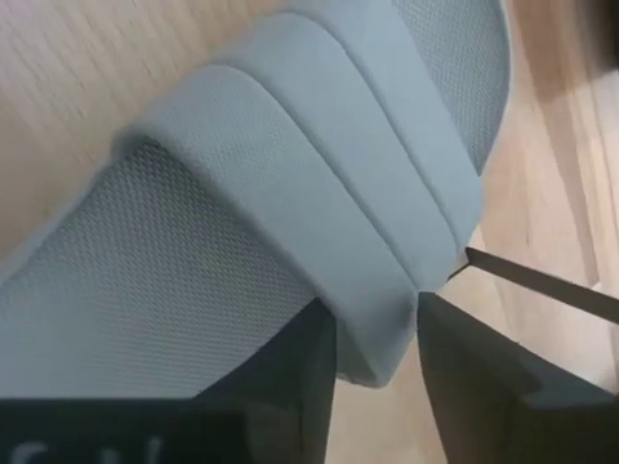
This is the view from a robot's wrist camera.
Could you figure out which of the grey-green slide at (255, 193) and point (437, 72) is farther away? Answer null if you can't see it. Answer: point (437, 72)
ok so point (19, 177) and point (326, 337), which one is further away from the camera in this shot Answer: point (19, 177)
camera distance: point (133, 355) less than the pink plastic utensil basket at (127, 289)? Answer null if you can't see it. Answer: null
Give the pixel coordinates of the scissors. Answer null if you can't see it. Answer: null
